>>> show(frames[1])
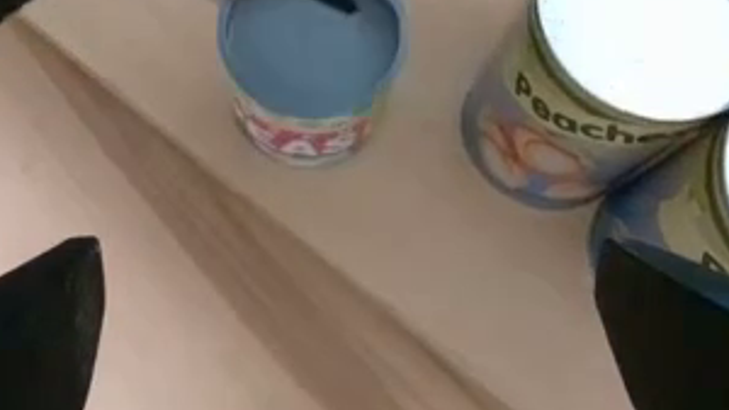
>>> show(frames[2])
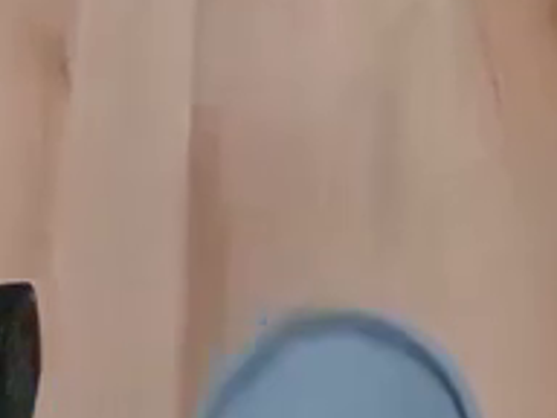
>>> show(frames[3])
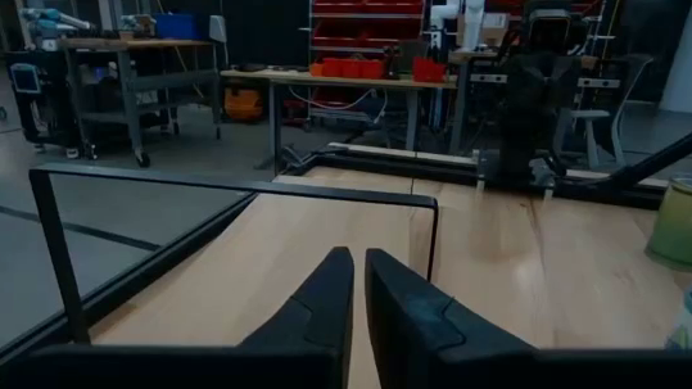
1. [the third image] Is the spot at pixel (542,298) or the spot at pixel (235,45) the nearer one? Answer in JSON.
{"result": "spot at pixel (542,298)"}
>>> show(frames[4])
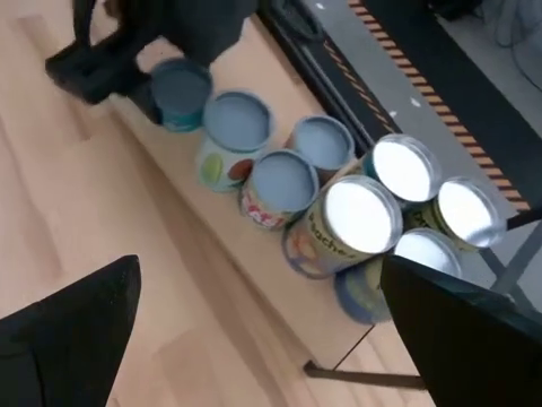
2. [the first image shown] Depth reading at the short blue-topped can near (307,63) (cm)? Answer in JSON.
{"result_cm": 26}
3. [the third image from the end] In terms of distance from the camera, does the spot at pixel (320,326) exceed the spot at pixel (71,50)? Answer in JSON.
{"result": false}
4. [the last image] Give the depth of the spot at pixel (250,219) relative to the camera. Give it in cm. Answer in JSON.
{"result_cm": 37}
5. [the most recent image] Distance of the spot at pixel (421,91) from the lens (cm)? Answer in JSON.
{"result_cm": 195}
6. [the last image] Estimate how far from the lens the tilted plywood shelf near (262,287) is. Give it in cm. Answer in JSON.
{"result_cm": 36}
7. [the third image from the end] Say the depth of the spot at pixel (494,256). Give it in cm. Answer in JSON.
{"result_cm": 31}
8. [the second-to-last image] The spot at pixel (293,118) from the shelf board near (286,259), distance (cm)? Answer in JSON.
{"result_cm": 344}
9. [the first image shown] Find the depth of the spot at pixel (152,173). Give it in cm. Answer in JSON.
{"result_cm": 35}
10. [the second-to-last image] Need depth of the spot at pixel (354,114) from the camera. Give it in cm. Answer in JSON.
{"result_cm": 342}
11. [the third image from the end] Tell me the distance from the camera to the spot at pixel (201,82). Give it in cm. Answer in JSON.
{"result_cm": 34}
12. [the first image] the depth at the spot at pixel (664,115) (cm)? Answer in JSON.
{"result_cm": 23}
